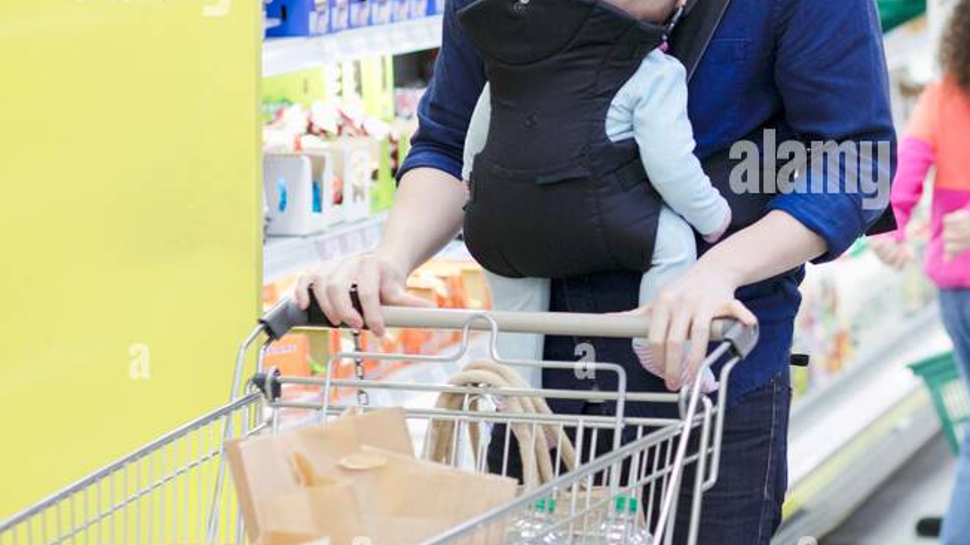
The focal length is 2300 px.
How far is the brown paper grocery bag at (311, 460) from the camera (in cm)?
220.1
